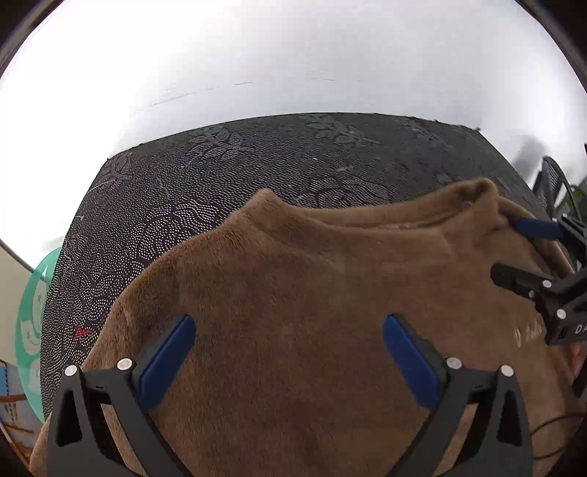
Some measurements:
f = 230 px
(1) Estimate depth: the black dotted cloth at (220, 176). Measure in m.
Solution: Approx. 0.202 m.
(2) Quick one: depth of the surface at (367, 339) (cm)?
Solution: Approx. 11.7 cm.
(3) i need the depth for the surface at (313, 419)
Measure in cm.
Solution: Approx. 9.5 cm.
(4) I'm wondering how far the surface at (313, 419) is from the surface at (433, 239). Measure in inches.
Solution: Approx. 5.8 in.
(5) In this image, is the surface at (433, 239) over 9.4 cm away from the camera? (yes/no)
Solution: Yes.
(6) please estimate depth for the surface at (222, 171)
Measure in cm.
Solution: Approx. 20.7 cm.
